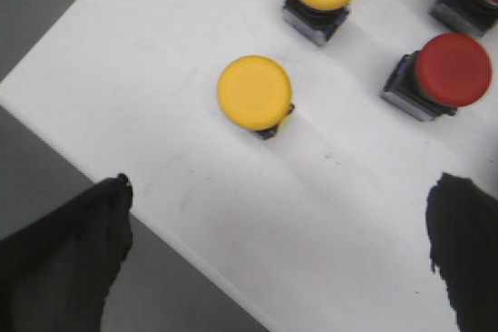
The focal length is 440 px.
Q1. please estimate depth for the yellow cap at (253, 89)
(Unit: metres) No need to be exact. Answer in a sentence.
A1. The yellow cap at (253, 89) is at a depth of 0.22 metres.

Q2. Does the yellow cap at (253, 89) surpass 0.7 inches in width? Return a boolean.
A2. True

